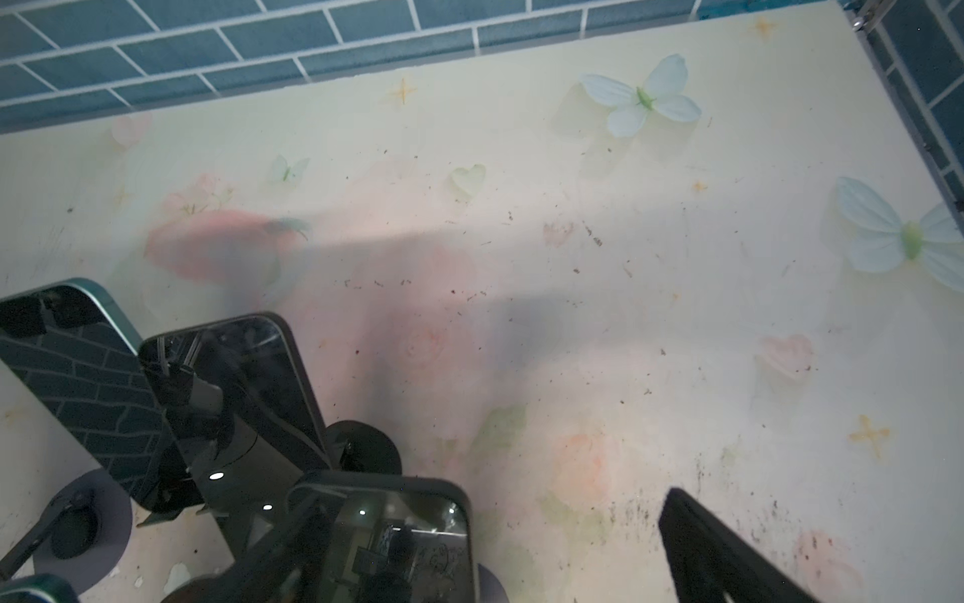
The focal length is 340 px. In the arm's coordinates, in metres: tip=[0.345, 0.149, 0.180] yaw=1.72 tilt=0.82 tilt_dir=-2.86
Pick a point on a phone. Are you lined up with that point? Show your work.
Phone: at (88, 340)
Where the gripper would land if lowered vertically: (518, 470)
Error right in the image ≈ -0.217 m
Error up in the image ≈ 0.067 m
Image right, in the arm's axes = (cos(yaw), sin(yaw)) = (cos(1.72), sin(1.72)) = (-0.149, 0.989)
Image up, in the arm's axes = (-sin(yaw), cos(yaw)) = (-0.989, -0.149)
Move = error right * image right + error up * image up = -0.217 * (-0.149, 0.989) + 0.067 * (-0.989, -0.149) = (-0.034, -0.225) m
Target = tip + move = (0.345, 0.149) + (-0.034, -0.225) = (0.311, -0.076) m
Length of the move = sqrt((-0.034)^2 + (-0.225)^2) = 0.228 m
Lined up (within 0.02 m)? 0.228 >= 0.02, so no
